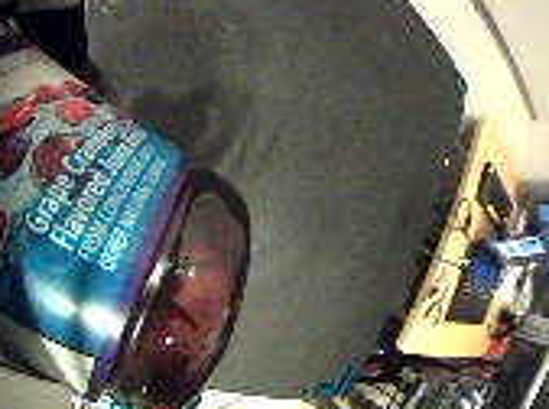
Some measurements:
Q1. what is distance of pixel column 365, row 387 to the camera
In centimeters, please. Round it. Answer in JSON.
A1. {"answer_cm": 137}

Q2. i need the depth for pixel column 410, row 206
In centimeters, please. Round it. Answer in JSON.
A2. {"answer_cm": 46}

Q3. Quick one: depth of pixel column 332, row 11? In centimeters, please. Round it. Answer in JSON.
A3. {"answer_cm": 37}

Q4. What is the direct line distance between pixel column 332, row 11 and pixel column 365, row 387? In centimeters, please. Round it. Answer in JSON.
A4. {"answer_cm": 196}

